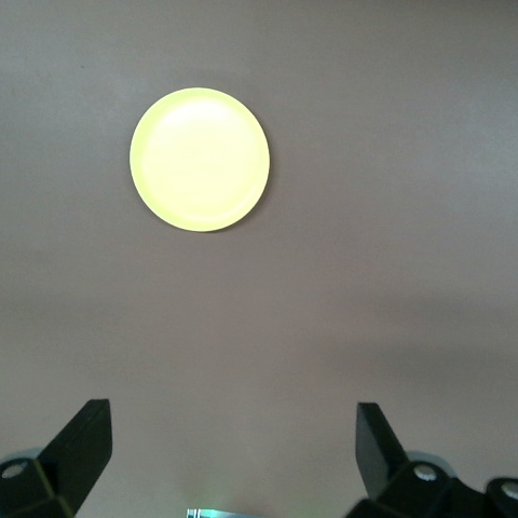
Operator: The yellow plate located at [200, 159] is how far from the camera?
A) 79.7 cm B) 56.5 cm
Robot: B
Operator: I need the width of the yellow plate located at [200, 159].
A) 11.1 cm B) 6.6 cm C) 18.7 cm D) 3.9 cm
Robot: C
